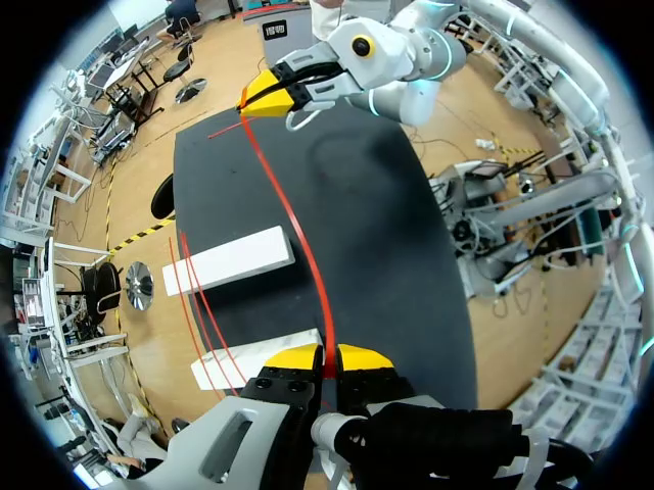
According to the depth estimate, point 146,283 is 1.179 m from the camera.
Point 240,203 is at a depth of 0.492 m.
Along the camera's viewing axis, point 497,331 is 1.261 m out.
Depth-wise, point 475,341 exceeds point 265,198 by 0.751 m.
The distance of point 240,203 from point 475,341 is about 1.685 m.
